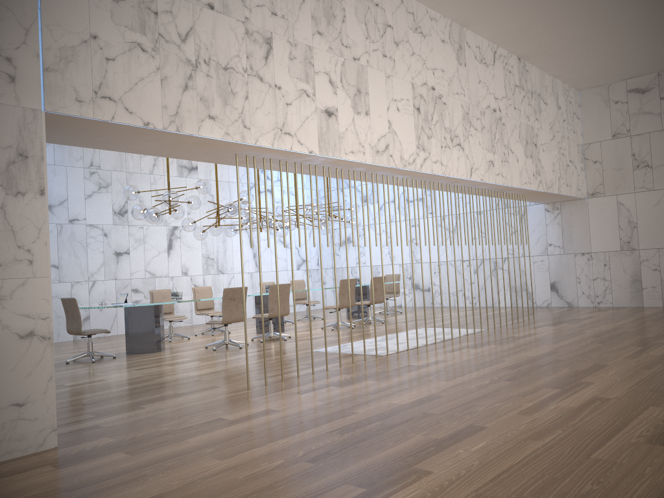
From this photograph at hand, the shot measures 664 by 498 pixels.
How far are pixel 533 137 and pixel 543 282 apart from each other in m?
4.25

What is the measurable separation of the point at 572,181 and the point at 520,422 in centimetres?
969

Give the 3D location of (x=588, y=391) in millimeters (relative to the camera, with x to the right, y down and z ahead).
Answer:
(2238, 1242, 5018)

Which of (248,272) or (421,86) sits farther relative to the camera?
(248,272)

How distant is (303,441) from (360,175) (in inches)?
167

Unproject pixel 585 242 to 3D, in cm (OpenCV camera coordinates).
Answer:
(585, -14, 1328)

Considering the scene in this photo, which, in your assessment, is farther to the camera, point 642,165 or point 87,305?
point 642,165

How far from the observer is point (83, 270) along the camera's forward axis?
12.5 metres

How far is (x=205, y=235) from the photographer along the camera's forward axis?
11.3 m

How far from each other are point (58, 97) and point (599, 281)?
475 inches

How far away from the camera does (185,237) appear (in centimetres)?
1451

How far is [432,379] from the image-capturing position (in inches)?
233

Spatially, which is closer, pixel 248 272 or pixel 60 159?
pixel 60 159

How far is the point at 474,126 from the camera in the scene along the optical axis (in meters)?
9.38

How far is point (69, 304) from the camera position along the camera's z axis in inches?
345

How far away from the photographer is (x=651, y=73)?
12.3 metres

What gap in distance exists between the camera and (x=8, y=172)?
410cm

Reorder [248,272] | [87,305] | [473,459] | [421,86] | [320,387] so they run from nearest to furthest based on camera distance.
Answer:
[473,459] → [320,387] → [421,86] → [87,305] → [248,272]

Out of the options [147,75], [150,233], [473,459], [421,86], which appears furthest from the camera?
[150,233]

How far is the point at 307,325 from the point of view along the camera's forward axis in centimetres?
1277

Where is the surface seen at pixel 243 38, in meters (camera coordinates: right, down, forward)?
(-0.90, -2.13, 5.82)

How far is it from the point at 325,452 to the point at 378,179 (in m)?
5.44

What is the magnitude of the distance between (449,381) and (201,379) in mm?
2865
